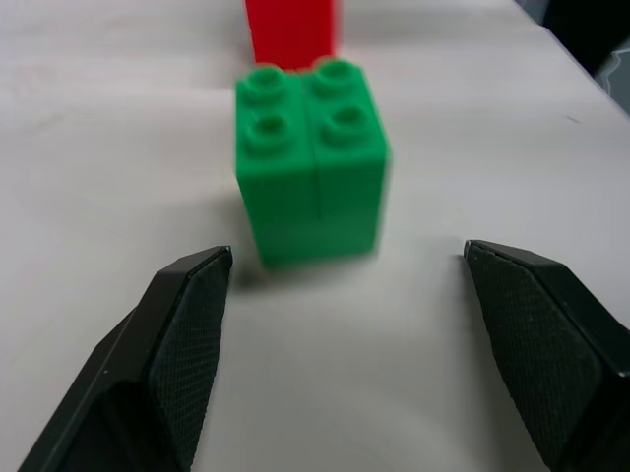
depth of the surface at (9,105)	5.8 inches.
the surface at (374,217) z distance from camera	3.6 inches.
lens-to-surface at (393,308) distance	3.8 inches.
